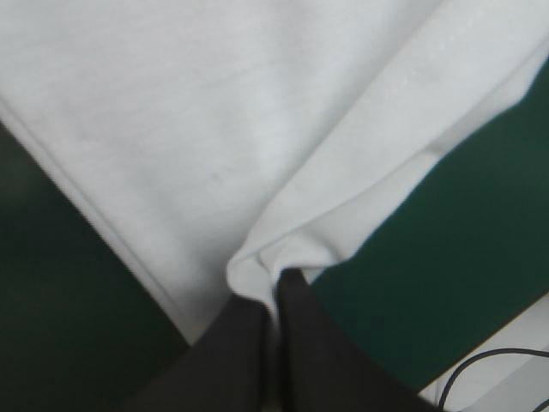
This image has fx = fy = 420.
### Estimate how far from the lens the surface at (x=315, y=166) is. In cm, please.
Estimated at 11.5 cm.

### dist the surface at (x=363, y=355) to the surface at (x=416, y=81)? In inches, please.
Just about 2.9 in.

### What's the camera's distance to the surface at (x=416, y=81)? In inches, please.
About 4.5 in from the camera.

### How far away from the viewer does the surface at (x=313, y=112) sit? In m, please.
It's about 0.111 m away.

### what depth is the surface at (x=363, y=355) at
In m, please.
0.075 m, roughly.

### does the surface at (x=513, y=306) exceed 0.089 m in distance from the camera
yes

